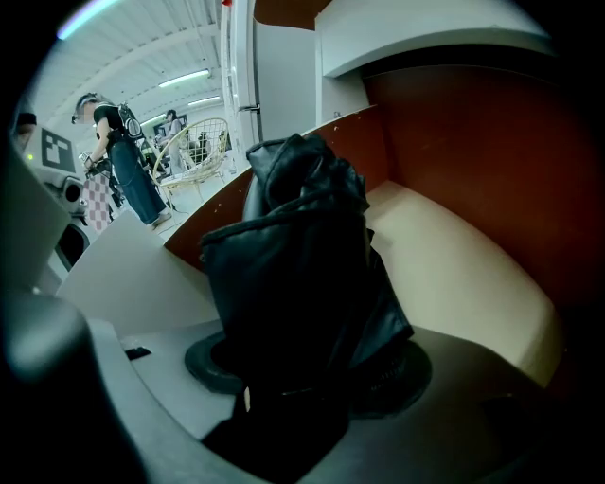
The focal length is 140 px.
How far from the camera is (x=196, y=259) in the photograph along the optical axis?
0.140 m

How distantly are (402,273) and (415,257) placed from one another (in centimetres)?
1.9

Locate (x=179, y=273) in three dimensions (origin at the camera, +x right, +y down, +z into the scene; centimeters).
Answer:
(-12.8, 3.2, 12.1)

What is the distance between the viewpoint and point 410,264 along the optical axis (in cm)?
10.7

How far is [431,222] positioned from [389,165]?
3.43 inches

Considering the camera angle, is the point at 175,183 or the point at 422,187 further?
the point at 175,183

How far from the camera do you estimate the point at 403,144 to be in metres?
0.117

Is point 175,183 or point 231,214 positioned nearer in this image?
point 231,214

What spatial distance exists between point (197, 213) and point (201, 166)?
73.9 centimetres

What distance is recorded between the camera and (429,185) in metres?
0.119

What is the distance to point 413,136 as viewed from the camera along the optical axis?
10.2 cm

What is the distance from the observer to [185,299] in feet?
0.357

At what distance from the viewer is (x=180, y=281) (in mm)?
117

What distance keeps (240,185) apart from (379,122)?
0.528ft

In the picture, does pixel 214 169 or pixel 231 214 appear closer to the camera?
pixel 231 214

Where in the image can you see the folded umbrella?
[293, 254]

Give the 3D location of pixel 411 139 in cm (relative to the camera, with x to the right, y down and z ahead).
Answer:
(10.9, -10.4, 10.6)

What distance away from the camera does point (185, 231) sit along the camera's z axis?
12.0 cm
